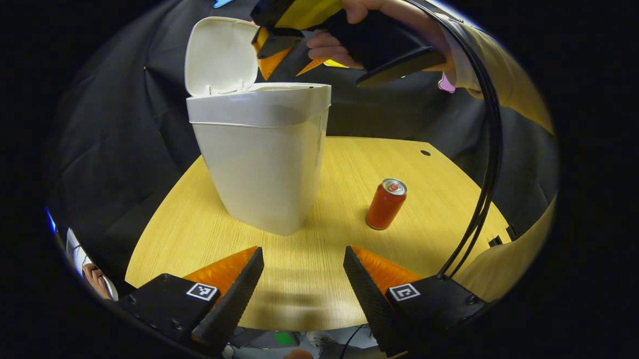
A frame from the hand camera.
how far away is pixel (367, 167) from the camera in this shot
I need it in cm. Roughly 53.9 centimeters
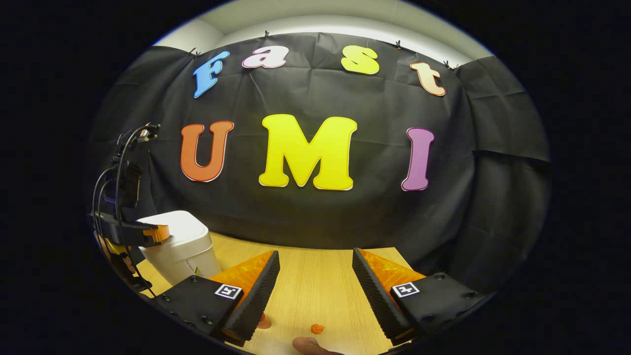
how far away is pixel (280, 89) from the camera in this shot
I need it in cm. Roughly 53.4 centimeters
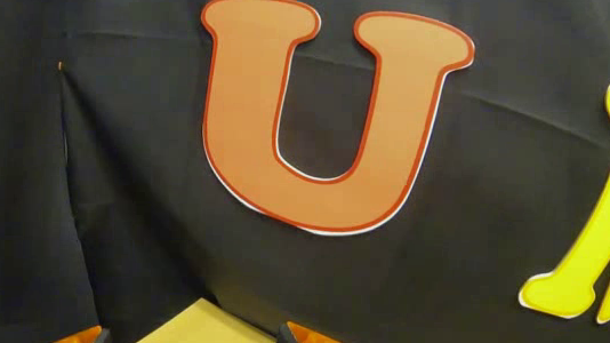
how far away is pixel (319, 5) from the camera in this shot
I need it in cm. Roughly 35.9 centimeters
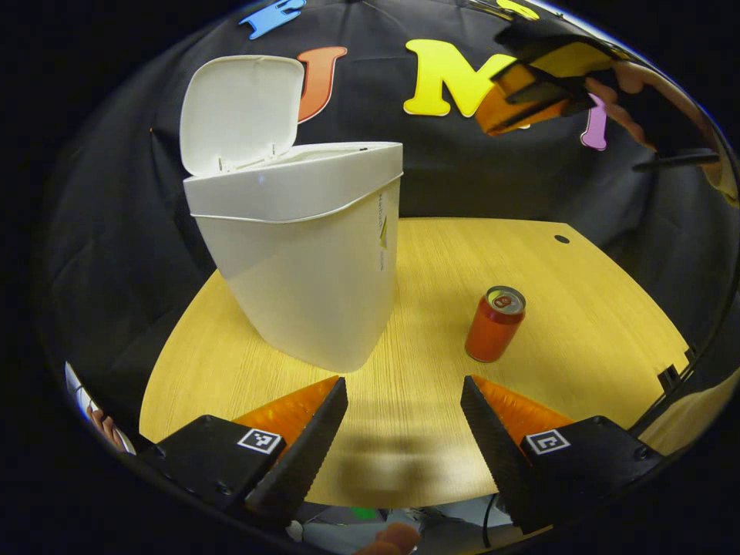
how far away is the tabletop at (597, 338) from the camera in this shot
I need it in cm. Roughly 29.1 centimeters
